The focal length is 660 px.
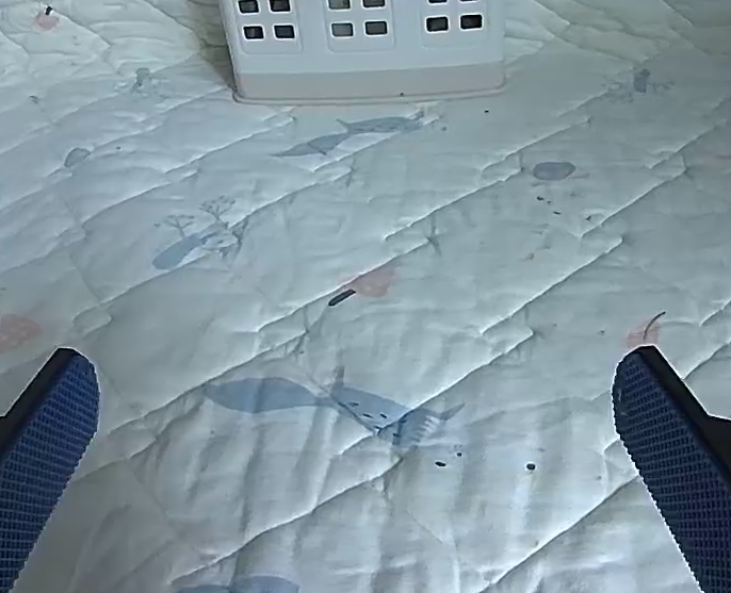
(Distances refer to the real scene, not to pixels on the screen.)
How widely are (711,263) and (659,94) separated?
0.564ft

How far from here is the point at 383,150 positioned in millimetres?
382

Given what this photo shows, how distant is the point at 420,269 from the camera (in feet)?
0.998

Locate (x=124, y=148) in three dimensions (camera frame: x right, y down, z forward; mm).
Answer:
(-162, -95, 411)

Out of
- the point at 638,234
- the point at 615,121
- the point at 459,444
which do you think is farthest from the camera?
the point at 615,121

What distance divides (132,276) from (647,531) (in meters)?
0.259

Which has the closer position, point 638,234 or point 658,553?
point 658,553

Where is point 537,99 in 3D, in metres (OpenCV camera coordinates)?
(0.115, -0.127, 0.409)

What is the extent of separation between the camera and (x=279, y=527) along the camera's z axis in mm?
218

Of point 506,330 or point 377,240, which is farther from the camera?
point 377,240

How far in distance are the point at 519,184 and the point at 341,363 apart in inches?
5.79

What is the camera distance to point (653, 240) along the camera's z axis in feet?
0.984

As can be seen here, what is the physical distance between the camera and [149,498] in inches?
8.98

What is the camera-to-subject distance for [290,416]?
0.825ft

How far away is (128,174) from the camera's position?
1.268 ft

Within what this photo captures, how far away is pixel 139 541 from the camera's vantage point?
0.707 ft

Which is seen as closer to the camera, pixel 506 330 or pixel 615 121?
pixel 506 330

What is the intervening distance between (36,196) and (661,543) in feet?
1.263

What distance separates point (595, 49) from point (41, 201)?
1.329ft

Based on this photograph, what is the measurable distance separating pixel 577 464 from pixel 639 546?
0.039 metres

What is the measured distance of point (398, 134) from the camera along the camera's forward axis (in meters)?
0.391

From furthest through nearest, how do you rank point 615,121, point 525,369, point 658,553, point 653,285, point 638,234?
point 615,121 > point 638,234 > point 653,285 > point 525,369 > point 658,553

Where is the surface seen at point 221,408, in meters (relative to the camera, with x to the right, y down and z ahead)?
(-0.057, 0.046, 0.256)
